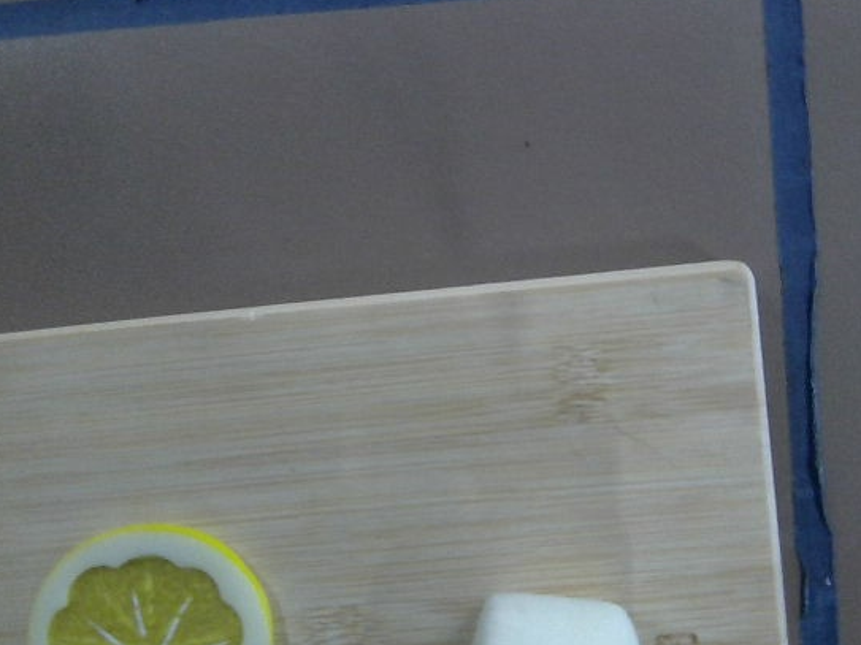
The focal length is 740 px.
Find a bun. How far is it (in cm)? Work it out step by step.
Pixel: (551, 637)
Edges: (474, 633), (636, 633)
Apparent size = 636 − 474 = 162 px
Real size ≈ 3.3 cm
Distance = focal length × real size / apparent size = 740 × 3.3 / 162 = 15.1 cm
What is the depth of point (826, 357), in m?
0.179
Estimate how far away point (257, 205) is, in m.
0.185
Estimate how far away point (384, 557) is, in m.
0.170
